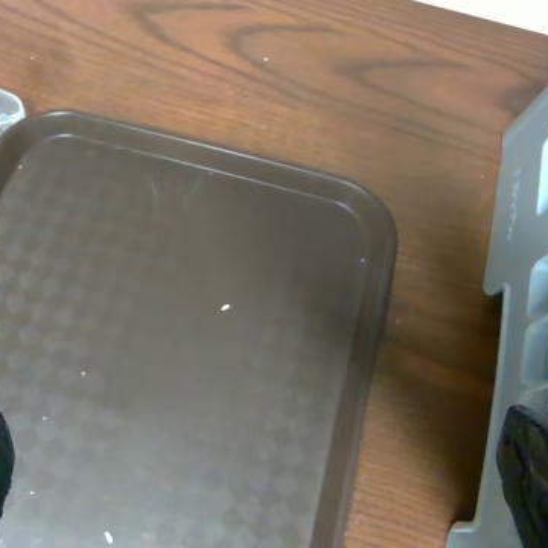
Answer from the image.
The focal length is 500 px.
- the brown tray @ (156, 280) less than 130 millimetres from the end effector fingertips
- no
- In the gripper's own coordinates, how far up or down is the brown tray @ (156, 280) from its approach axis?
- 76 millimetres down
